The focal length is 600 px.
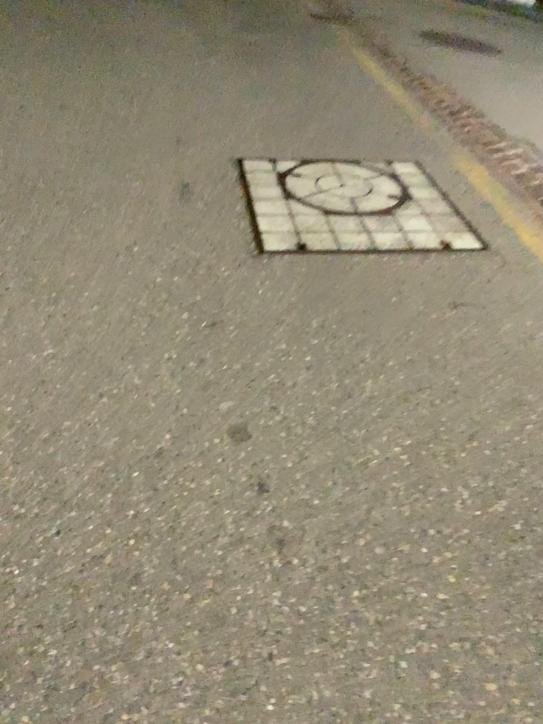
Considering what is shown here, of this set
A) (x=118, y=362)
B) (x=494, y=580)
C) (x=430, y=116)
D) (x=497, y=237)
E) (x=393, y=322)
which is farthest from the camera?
(x=430, y=116)

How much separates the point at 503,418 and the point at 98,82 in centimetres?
427

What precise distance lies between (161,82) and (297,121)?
1371mm

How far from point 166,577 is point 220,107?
382 centimetres

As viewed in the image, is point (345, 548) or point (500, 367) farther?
point (500, 367)

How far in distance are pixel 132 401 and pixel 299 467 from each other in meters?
0.58

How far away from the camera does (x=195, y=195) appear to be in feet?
10.4

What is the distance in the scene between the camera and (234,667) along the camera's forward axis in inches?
51.7

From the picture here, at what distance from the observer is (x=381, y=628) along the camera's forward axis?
4.63ft

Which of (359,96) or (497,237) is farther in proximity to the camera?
(359,96)

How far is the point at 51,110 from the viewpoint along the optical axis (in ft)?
13.6

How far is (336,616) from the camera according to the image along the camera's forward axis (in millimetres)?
1426

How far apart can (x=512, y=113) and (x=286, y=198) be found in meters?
2.52

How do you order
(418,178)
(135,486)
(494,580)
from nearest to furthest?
1. (494,580)
2. (135,486)
3. (418,178)

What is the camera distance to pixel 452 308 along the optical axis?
2.51 m

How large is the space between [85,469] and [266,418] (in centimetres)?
57

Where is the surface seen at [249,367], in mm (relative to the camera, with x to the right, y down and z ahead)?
(-76, 47, 2115)

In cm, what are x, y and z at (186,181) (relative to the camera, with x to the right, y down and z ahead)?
(-46, -95, 331)

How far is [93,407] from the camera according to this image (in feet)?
6.22

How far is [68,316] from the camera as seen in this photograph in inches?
89.2

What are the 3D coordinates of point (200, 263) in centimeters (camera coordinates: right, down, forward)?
(-31, -40, 264)

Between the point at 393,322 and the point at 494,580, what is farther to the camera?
the point at 393,322

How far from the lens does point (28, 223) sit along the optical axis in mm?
2801
